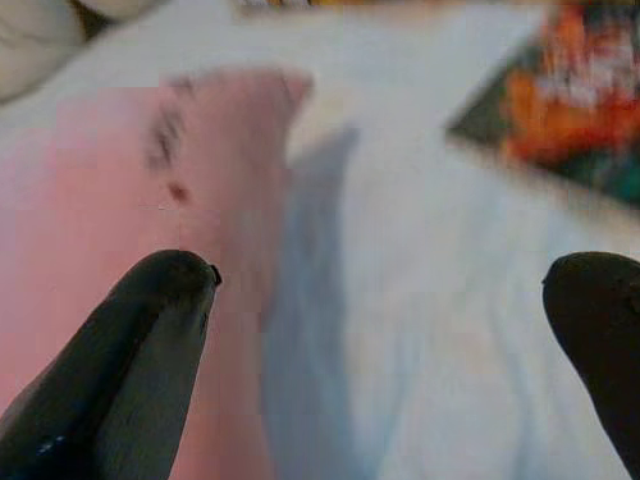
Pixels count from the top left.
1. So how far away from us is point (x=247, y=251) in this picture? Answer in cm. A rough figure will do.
27
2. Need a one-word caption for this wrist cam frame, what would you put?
Gripper
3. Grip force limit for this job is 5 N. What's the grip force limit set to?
5 N
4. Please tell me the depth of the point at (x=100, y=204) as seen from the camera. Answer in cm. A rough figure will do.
24
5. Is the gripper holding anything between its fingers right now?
No, nothing gripped
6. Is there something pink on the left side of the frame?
Yes, a large pink item with dark marks is on the left.
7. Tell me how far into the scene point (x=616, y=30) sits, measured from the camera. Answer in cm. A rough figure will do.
31
